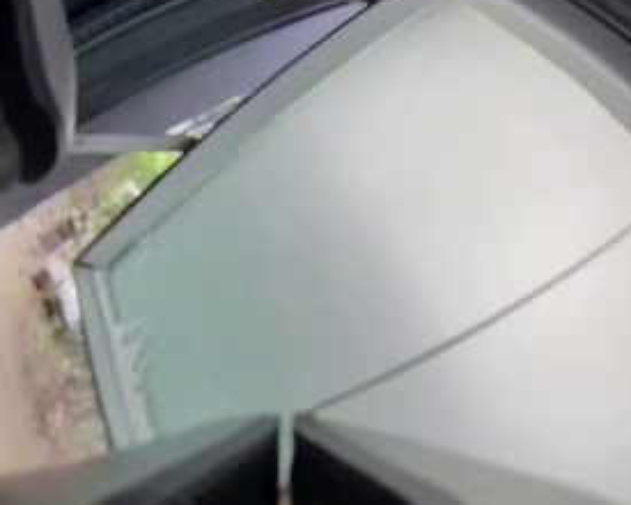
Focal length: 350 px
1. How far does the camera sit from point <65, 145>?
About 7.8 centimeters.
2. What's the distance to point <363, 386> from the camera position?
About 33.3 centimeters.
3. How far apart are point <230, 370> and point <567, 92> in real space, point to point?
About 50.2 centimeters.
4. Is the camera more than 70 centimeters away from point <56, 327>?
Yep.
